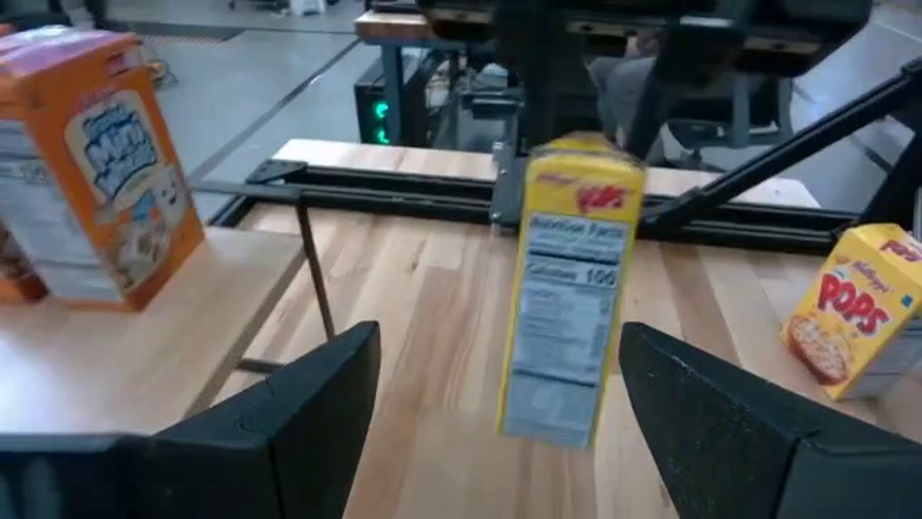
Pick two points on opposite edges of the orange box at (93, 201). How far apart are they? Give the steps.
Actual size: about 12.6 cm
Endpoints: (38, 38), (130, 308)
Size in the image = sqrt((130 - 38)^2 + (308 - 38)^2) = 285 px
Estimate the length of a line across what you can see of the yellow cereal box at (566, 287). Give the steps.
Actual size: about 4.0 cm
Endpoints: (515, 278), (618, 297)
Size in the image = sqrt((618 - 515)^2 + (297 - 278)^2) = 105 px
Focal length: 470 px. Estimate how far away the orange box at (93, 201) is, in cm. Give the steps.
Depth = focal length * actual size / size in the image = 470 * 12.6 / 285 = 20.8 cm
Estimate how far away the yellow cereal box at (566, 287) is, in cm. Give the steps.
Depth = focal length * actual size / size in the image = 470 * 4.0 / 105 = 17.9 cm
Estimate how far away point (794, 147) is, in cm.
45.7
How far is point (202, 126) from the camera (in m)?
2.884
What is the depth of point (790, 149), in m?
0.458
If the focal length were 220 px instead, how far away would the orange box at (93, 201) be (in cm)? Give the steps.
Depth = focal length * actual size / size in the image = 220 * 12.6 / 285 = 9.7 cm
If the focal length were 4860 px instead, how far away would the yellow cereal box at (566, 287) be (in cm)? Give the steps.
Depth = focal length * actual size / size in the image = 4860 * 4.0 / 105 = 185.1 cm
